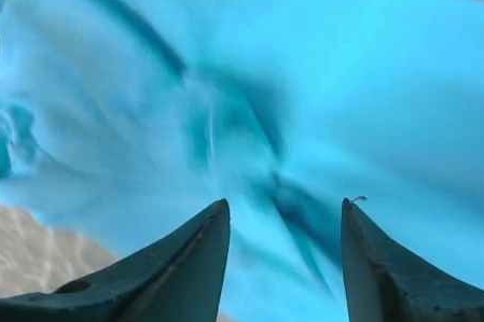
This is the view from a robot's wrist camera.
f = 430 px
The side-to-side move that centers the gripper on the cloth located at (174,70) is 6cm to the left.
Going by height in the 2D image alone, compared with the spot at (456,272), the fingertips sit higher.
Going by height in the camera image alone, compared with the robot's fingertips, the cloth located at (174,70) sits higher.
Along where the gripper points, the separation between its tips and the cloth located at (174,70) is 8cm.
